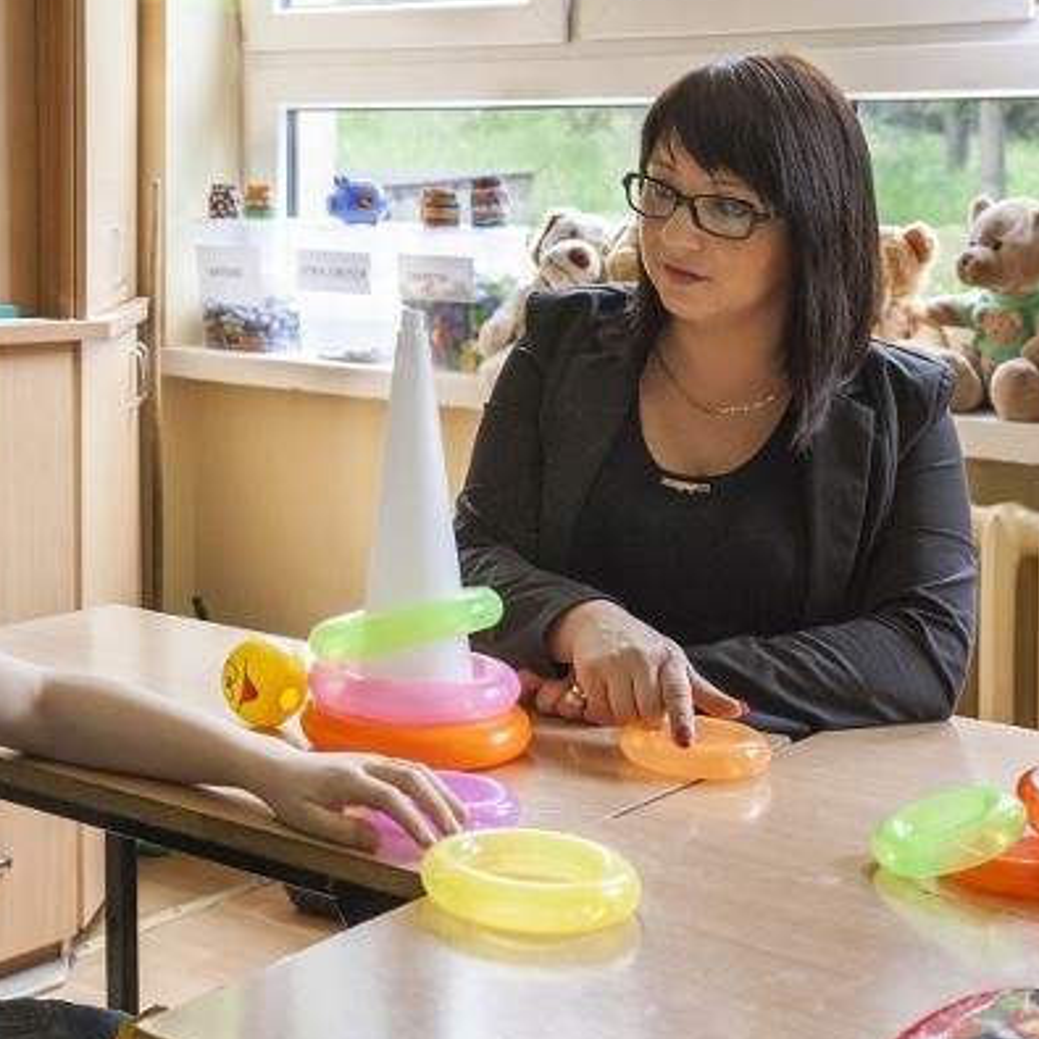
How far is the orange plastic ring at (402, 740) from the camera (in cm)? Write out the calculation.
Opposite edges: (303, 733), (531, 740)
Real size ≈ 18.4 cm
Apparent size = √((531 - 303)² + (740 - 733)²) = 228 px
Focal length ≈ 1970 px
Depth = focal length × real size / apparent size = 1970 × 18.4 / 228 = 159.0 cm
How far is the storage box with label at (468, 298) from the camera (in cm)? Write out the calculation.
Opposite edges: (461, 227), (461, 372)
Real size ≈ 23.8 cm
Apparent size = 372 - 227 = 145 px
Depth = focal length × real size / apparent size = 1970 × 23.8 / 145 = 323.4 cm
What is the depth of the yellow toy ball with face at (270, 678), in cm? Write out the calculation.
Opposite edges: (265, 636), (265, 732)
Real size ≈ 8.3 cm
Apparent size = 732 - 636 = 96 px
Depth = focal length × real size / apparent size = 1970 × 8.3 / 96 = 170.3 cm
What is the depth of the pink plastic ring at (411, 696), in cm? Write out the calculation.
Opposite edges: (310, 695), (520, 686)
Real size ≈ 17.2 cm
Apparent size = √((520 - 310)² + (695 - 686)²) = 210 px
Depth = focal length × real size / apparent size = 1970 × 17.2 / 210 = 161.4 cm
